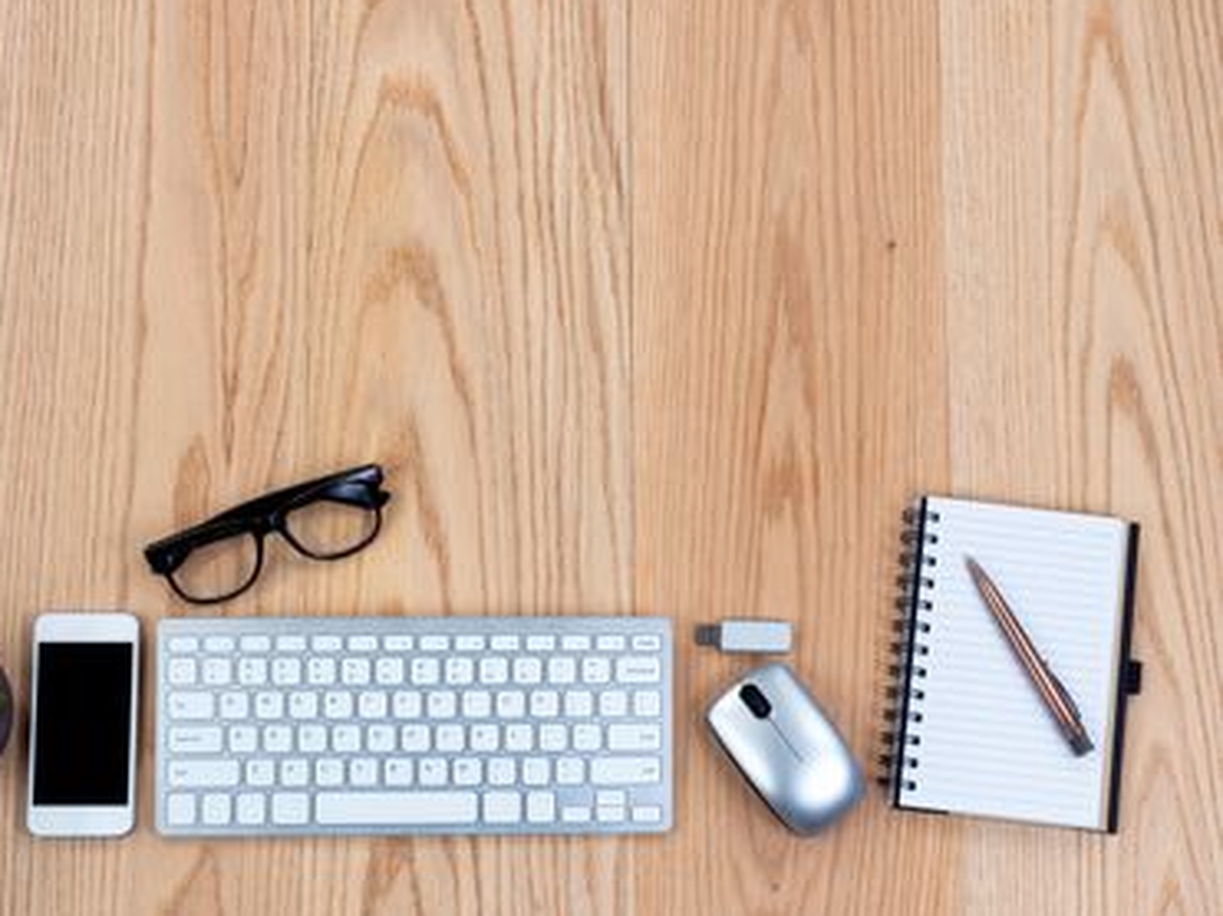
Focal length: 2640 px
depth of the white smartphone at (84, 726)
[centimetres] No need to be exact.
144
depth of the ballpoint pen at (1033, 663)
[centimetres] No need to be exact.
148
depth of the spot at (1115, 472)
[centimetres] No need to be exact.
151
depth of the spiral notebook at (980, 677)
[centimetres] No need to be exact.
148
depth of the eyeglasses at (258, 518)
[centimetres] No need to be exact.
146
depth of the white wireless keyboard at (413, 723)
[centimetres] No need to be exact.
146
